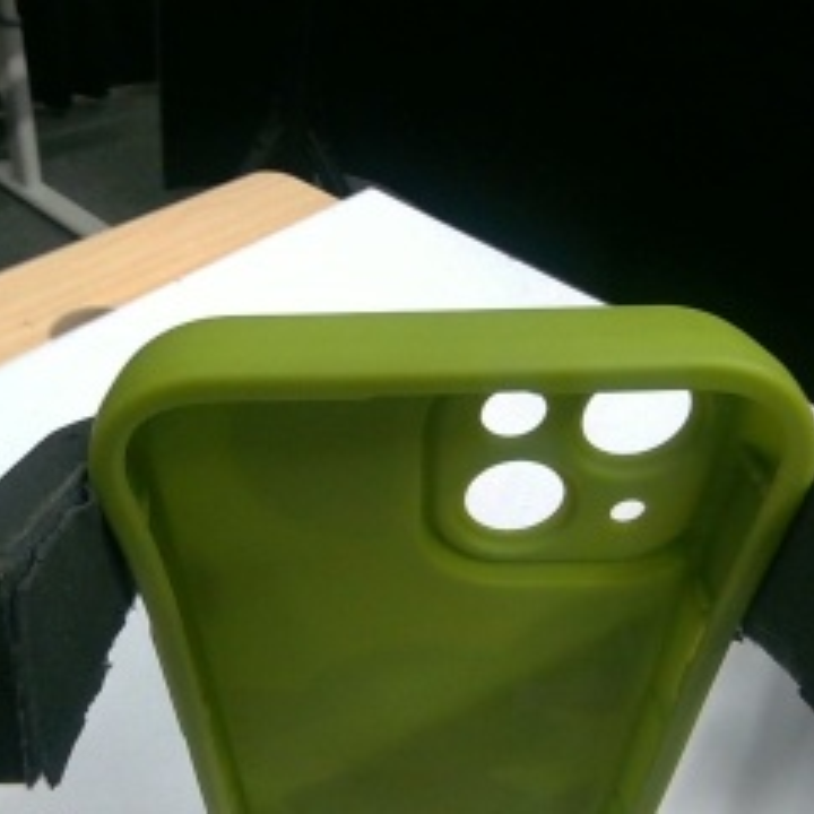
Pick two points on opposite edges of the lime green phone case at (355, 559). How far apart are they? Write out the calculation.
Actual span ≈ 7.1 cm
Edge pixels: (127, 559), (768, 559)
Span in pixels = 768 - 127 = 641 px
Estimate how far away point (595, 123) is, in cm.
107.5
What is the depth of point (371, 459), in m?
0.083
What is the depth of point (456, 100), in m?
1.282
